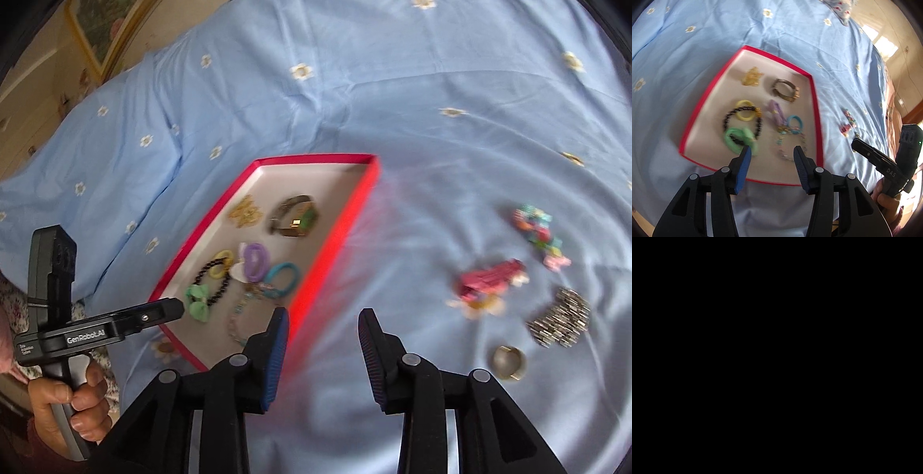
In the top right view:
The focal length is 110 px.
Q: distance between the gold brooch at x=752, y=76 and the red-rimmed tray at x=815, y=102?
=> That's roughly 15.2 cm.
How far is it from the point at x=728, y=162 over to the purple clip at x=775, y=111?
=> Somewhere around 11.2 cm.
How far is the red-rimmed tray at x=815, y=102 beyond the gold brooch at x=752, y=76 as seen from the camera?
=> Something like 4.2 cm.
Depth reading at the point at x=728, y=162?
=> Its depth is about 13.8 cm.
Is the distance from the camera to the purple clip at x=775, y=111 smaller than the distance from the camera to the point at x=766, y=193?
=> Nope
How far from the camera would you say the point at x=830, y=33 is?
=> The depth is 39.9 cm.
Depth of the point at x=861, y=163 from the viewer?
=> It's roughly 22.6 cm from the lens.
